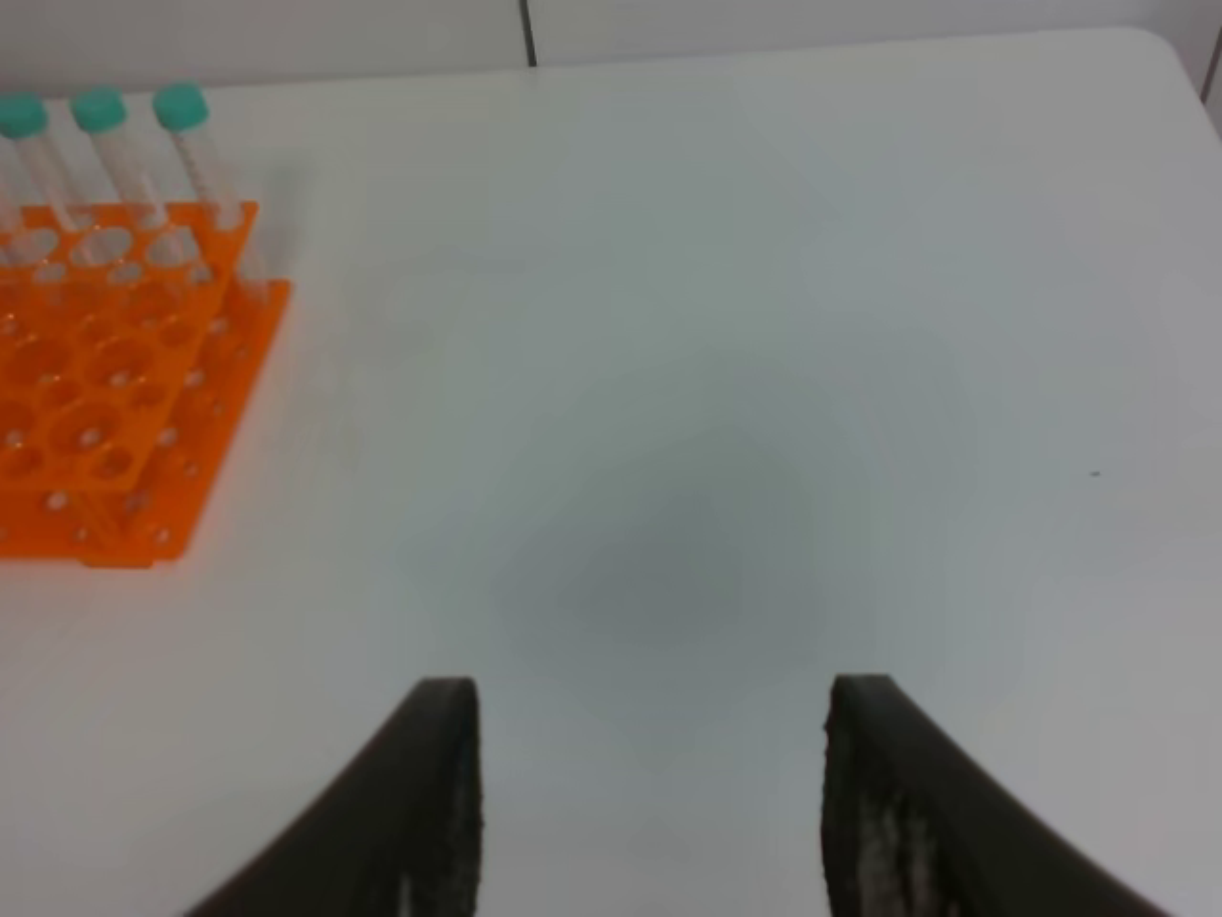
Question: Tell me which way the test tube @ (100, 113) should move sideways to be centred in the frame.
(1) right (2) left
Answer: (1) right

Question: From the teal-green cap @ (180, 106), in which camera directions and by how much does the test tube @ (100, 113) lie? Left/right, up/down, forward/back please.
(1) left 3.4cm, then down 0.2cm, then forward 0.4cm (2) right 3.4cm, then down 0.2cm, then forward 0.4cm
Answer: (1) left 3.4cm, then down 0.2cm, then forward 0.4cm

Question: Is the width of the teal-green cap @ (180, 106) greater than 3cm?
(1) Yes (2) No
Answer: (2) No

